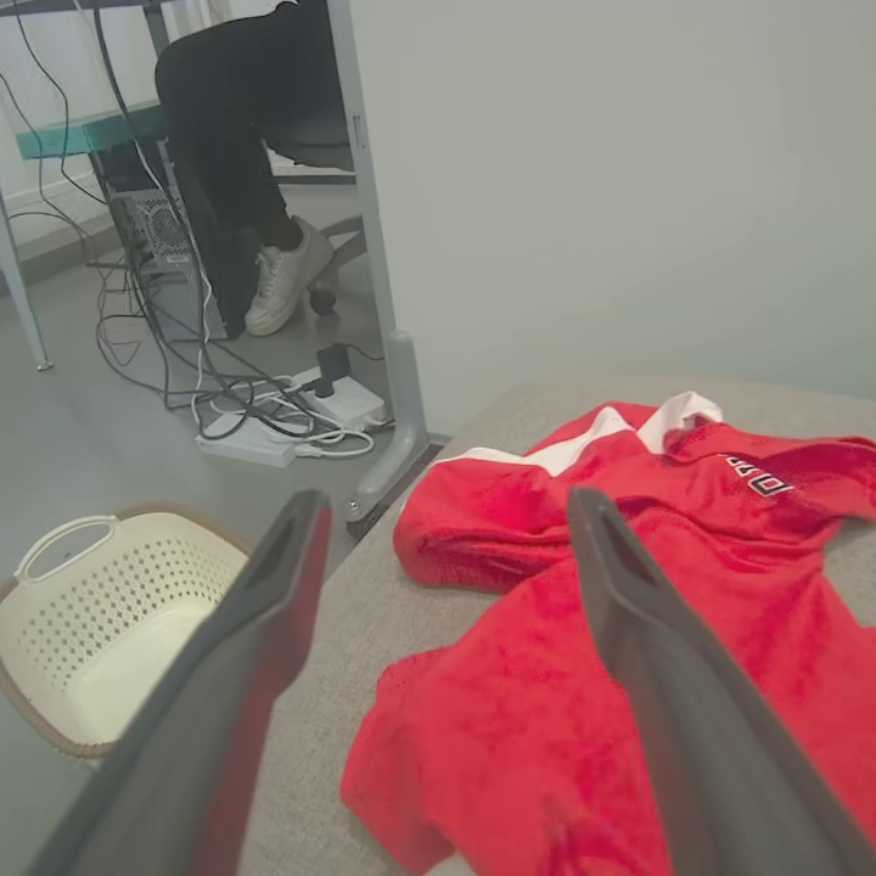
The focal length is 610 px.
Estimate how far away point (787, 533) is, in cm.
25.9
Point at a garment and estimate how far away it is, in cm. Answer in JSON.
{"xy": [773, 633], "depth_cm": 22.1}
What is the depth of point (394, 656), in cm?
25.8
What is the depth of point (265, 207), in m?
1.377
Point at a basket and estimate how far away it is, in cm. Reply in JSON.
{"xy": [106, 597], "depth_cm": 75.5}
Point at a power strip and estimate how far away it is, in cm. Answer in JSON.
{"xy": [252, 448], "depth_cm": 113.6}
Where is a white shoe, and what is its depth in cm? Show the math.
Location: (281, 275)
Edge pixels: (247, 323), (315, 228)
Span in the image = sqrt((315 - 247)^2 + (323 - 228)^2) = 117 px
Physical span ≈ 29.1 cm
Distance from the camera = focal length * physical span / span in the image = 610 * 29.1 / 117 = 151.7 cm
